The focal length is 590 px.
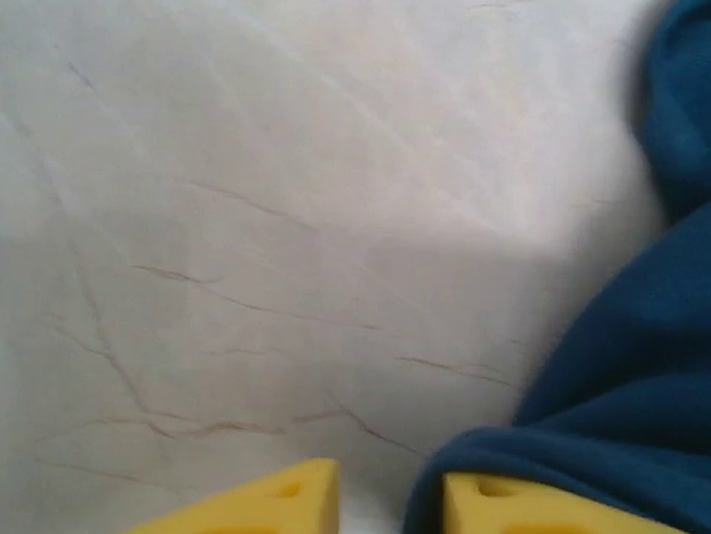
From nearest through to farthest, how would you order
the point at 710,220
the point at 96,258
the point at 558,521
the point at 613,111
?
the point at 558,521 → the point at 96,258 → the point at 710,220 → the point at 613,111

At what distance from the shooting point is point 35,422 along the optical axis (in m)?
0.09

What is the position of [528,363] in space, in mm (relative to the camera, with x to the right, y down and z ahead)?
(40, 22, 132)

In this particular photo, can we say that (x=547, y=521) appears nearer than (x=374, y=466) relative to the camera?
Yes

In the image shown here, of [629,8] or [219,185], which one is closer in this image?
[219,185]

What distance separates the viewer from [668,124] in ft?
0.47

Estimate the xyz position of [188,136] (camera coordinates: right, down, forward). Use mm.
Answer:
(-29, -23, 103)

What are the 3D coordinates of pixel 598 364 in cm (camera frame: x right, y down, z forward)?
(4.8, 1.9, 11.4)

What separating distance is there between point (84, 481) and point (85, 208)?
0.04 m

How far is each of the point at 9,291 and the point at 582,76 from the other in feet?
0.42

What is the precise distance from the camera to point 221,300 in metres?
0.10

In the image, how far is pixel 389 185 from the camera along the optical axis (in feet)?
0.39

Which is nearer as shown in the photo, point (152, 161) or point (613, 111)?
point (152, 161)

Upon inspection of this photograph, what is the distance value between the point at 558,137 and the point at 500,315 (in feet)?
0.15

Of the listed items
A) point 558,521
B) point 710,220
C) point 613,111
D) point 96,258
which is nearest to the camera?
point 558,521

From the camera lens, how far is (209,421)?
0.10 metres

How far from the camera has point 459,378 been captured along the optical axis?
12.4 centimetres

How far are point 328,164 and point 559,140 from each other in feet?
0.19

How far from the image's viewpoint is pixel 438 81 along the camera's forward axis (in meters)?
0.12

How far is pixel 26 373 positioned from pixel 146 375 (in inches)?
0.70

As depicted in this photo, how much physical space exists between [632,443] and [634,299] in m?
0.04

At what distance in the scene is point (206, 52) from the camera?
0.343 ft

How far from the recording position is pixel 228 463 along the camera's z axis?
0.10 meters
